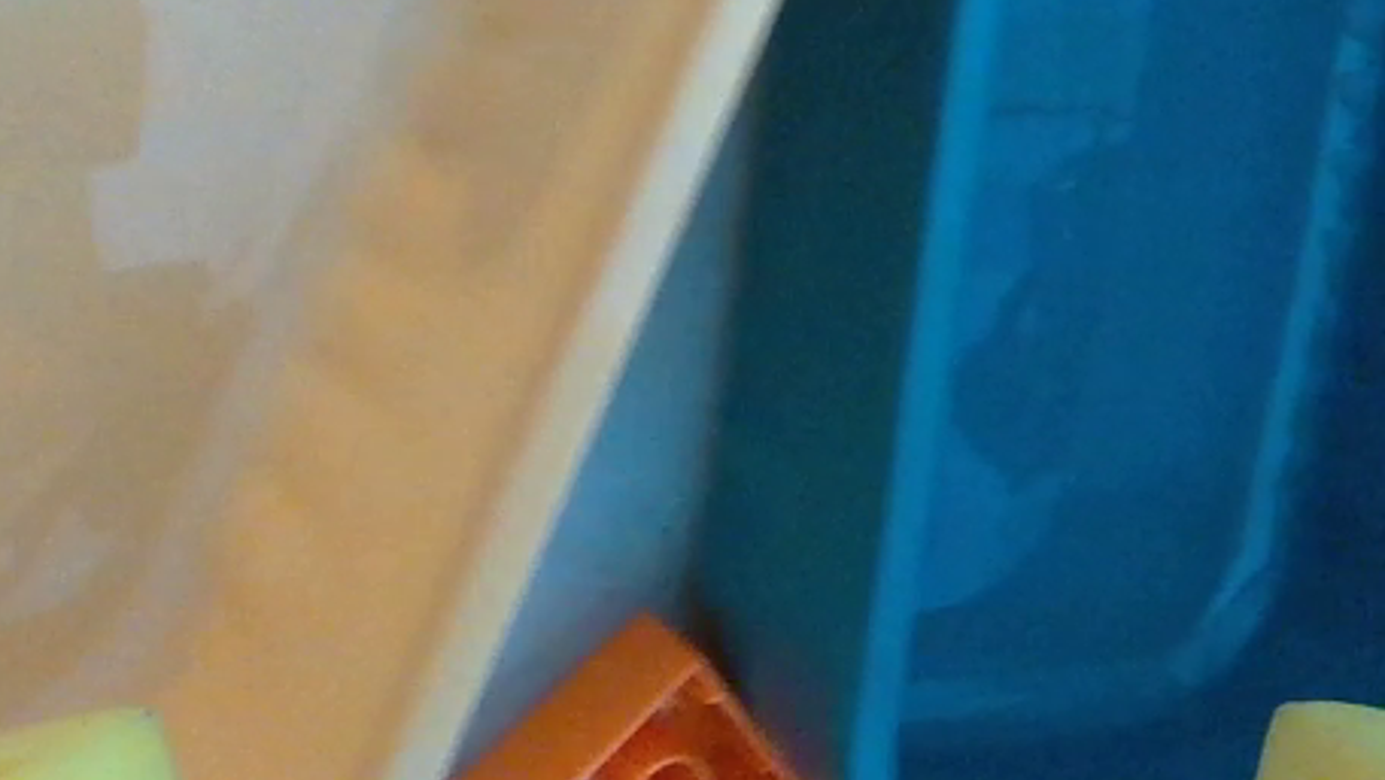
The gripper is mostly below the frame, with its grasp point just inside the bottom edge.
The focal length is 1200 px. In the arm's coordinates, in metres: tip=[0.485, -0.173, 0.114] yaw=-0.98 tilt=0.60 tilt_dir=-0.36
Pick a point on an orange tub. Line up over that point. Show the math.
Orange tub: at (359, 347)
Spot straight below the gripper: (414, 506)
Error right in the picture ≈ -0.008 m
Error up in the picture ≈ 0.024 m
Picture right, in the arm's axes = (cos(yaw), sin(yaw)) = (cos(-0.98), sin(-0.98)) = (0.557, -0.830)
Picture up, in the arm's axes = (-sin(yaw), cos(yaw)) = (0.830, 0.557)
Move = error right × picture right + error up × picture up = -0.008 × (0.557, -0.830) + 0.024 × (0.830, 0.557) = (0.015, 0.020) m
New position = tip + move = (0.485, -0.173) + (0.015, 0.020) = (0.500, -0.153) m
Distance to move = √(0.015² + 0.020²) = 0.025 m
Already lined up (within 0.02 m)? 0.025 ≥ 0.02, so no
